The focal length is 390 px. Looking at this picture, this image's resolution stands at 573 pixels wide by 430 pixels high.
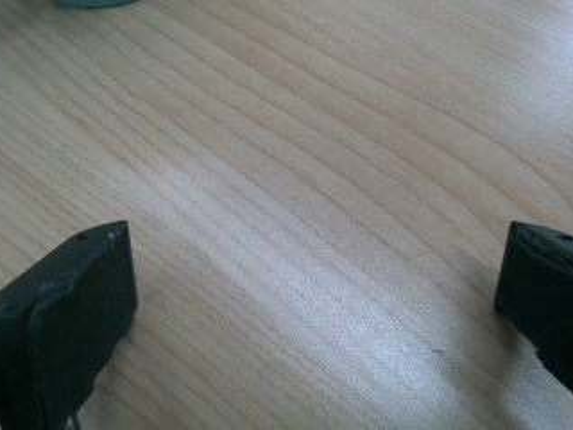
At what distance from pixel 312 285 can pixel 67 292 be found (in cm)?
5.8

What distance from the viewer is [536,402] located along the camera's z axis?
0.089m

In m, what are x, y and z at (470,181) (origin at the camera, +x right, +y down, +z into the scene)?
(0.054, -0.010, 0.115)

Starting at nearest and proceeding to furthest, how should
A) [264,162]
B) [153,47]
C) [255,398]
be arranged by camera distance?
[255,398]
[264,162]
[153,47]

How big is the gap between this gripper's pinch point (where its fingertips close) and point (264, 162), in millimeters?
27

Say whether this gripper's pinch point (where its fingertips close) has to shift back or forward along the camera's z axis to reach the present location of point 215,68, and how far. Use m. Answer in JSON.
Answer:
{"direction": "forward", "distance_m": 0.023}

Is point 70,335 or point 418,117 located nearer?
point 70,335

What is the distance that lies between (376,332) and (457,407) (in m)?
0.024

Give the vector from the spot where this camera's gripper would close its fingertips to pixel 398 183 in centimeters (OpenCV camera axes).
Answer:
(2.6, -1.6, 0.2)

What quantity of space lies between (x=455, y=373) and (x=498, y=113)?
8.4 cm

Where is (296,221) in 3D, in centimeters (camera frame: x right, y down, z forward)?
(0.3, 0.2, 10.9)

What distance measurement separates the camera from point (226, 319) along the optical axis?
3.81 inches

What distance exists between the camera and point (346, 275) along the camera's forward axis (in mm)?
102

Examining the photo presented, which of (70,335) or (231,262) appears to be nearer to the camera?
(70,335)

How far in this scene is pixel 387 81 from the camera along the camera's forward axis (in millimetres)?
133

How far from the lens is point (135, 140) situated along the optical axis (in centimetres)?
12.1

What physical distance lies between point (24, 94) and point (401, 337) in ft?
0.465

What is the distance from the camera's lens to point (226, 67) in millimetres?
136

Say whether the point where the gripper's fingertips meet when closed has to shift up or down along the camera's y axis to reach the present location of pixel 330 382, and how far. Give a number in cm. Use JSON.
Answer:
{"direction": "down", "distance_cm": 3.3}

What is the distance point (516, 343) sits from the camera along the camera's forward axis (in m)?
0.095

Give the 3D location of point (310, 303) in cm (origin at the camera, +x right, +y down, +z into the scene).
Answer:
(0.6, 2.2, 9.9)

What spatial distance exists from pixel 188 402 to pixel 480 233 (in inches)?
3.42

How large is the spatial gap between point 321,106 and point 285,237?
48 millimetres

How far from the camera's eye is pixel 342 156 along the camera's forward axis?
119 millimetres

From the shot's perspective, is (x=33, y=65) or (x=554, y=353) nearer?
(x=554, y=353)

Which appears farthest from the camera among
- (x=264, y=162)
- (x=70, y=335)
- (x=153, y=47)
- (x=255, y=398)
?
(x=153, y=47)

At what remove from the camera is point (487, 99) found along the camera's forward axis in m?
0.130
